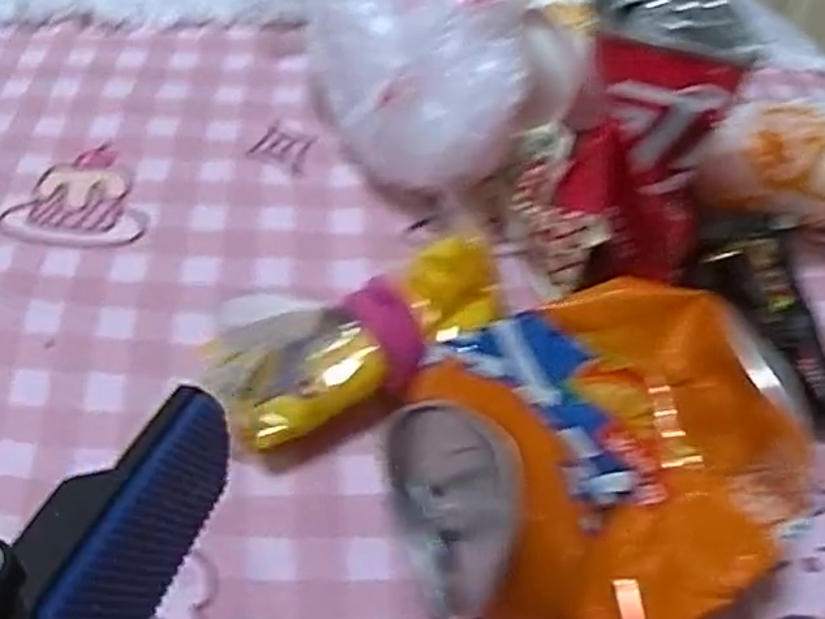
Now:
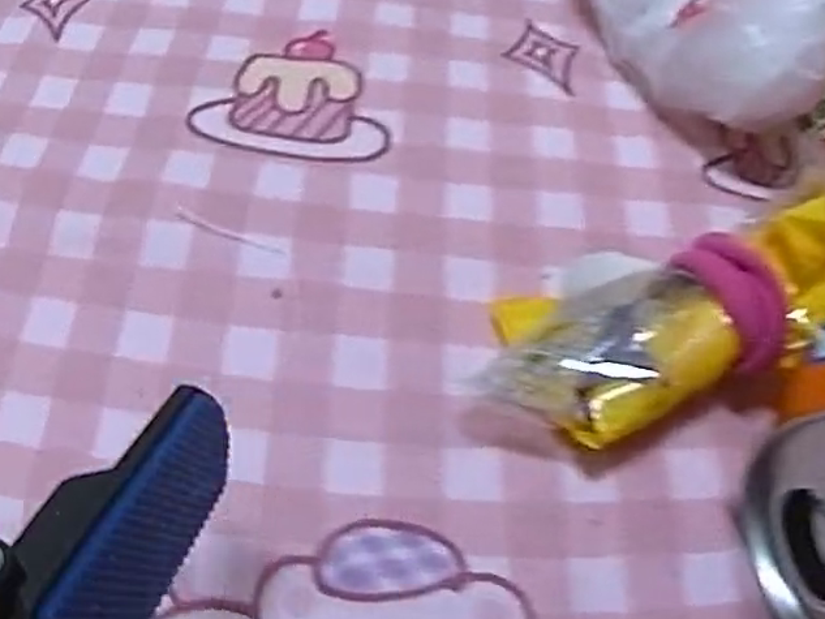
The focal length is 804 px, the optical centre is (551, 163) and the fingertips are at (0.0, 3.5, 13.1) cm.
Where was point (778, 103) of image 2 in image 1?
[461, 165]
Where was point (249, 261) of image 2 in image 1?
[32, 321]
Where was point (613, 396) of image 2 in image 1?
[270, 406]
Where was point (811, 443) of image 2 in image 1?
[420, 439]
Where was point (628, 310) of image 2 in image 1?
[303, 344]
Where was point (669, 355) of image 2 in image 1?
[324, 374]
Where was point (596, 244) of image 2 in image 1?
[302, 297]
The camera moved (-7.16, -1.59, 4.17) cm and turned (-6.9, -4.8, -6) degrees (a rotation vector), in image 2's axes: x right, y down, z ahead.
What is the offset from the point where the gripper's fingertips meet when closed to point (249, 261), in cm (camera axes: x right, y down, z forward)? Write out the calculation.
Match in image 1: (32, 321)
Lens distortion: too large to triangulate
Depth ≈ 17.6 cm
Right of the camera ≈ -7.0 cm
Down from the camera ≈ 2.3 cm
Offset = (right, down, depth) - fingertips = (-7.0, 2.3, 17.6) - (0.0, 3.5, 13.1) = (-7.0, -1.2, 4.5) cm
Between the fingers? no
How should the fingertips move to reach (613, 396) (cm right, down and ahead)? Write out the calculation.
Match in image 1: (270, 406)
Lens distortion: too large to triangulate
Depth ≈ 15.8 cm
Right of the camera = (x - centre x) · depth / focal length = (613 - 551) · 15.8 / 804 = 1.2 cm
Down from the camera = (y - centre y) · depth / focal length = (396 - 163) · 15.8 / 804 = 4.6 cm
Offset = (right, down, depth) - fingertips = (1.2, 4.6, 15.8) - (0.0, 3.5, 13.1) = (1.2, 1.1, 2.7) cm
Between the fingers? no
